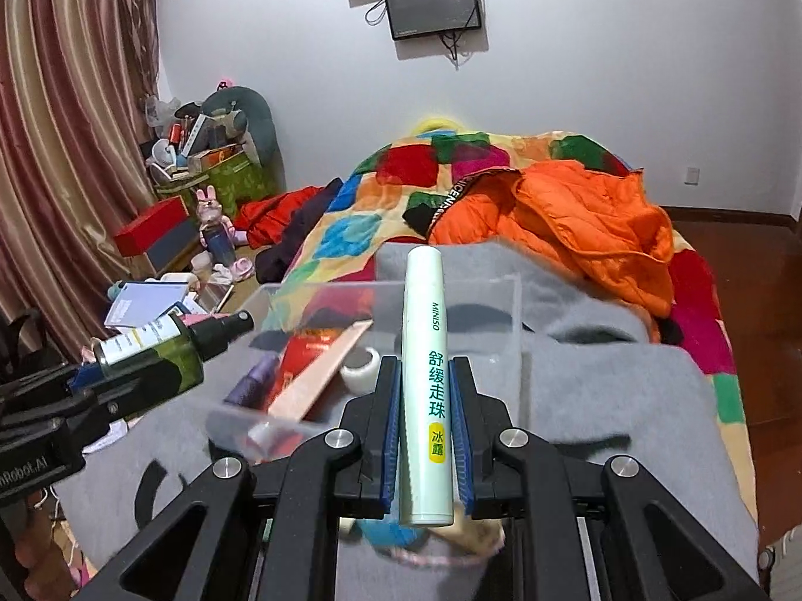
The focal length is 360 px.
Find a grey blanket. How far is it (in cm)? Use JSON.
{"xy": [594, 378], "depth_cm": 25.9}
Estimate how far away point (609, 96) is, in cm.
135.0
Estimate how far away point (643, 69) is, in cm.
121.5
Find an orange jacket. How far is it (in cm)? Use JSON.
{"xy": [594, 222], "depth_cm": 45.0}
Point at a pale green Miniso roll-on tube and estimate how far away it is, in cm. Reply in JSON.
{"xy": [425, 434], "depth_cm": 9.6}
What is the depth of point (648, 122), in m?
1.364
